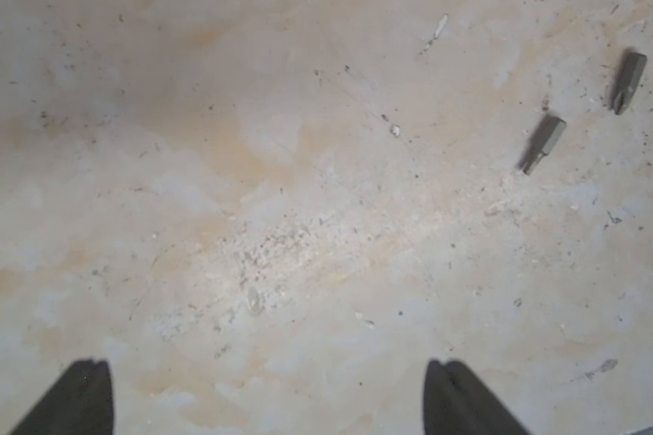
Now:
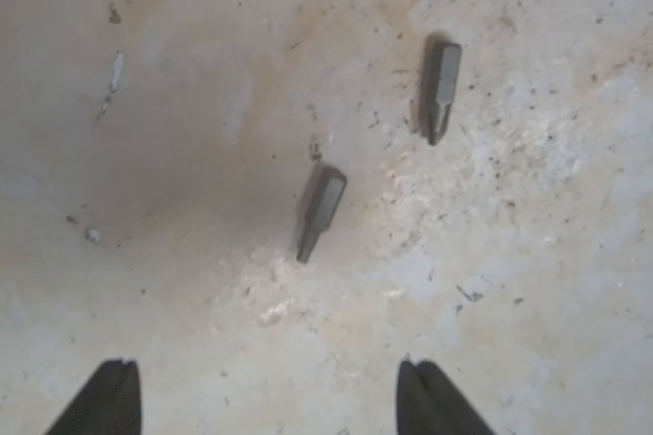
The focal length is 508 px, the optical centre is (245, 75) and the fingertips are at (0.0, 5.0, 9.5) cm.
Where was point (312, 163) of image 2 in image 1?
[542, 112]
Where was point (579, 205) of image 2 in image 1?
out of view
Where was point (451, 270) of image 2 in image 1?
[606, 200]
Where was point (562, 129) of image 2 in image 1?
out of view
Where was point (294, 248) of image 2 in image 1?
[521, 165]
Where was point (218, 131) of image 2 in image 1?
[492, 78]
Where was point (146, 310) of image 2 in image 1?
[414, 190]
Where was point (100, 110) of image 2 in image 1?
[424, 48]
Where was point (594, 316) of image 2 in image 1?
out of view
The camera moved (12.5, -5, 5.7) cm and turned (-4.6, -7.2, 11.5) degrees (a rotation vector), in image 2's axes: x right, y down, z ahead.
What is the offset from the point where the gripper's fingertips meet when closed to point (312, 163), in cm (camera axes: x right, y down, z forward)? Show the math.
Same point in image 1: (542, 112)
Lens distortion: small
Without the rotation = (542, 112) rotated by (4.6, 7.2, -11.5) degrees = (633, 1)
Disparity in x = 633 - 312 = 321 px
Pixels from centre = 633 - 245 = 388 px
Depth = (focal length * move right - pixels from centre * move ahead) / disparity = (508 * 12.5 - 388 * 5.7) / 321 = (6350 - 2211.6) / 321 = 4138.4 / 321 = 12.9 cm
Right of the camera = (x - centre x) * depth / focal length = (312 - 245) * 12.9 / 508 = 1.7 cm
Down from the camera = (y - centre y) * depth / focal length = (163 - 75) * 12.9 / 508 = 2.2 cm
Offset = (right, down, depth) - fingertips = (1.7, 2.2, 12.9) - (0.0, 5.0, 9.5) = (1.7, -2.8, 3.4) cm
Is that point where the fingertips would close? no
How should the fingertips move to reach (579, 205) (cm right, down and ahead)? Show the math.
Same point in image 1: out of view, so can't triangulate
Depth: about 13.1 cm
Right of the camera: about 8.6 cm
Down from the camera: about 3.1 cm
Offset = (right, down, depth) - fingertips = (8.6, 3.1, 13.1) - (0.0, 5.0, 9.5) = (8.6, -1.9, 3.6) cm
Is that point where the fingertips would close? no
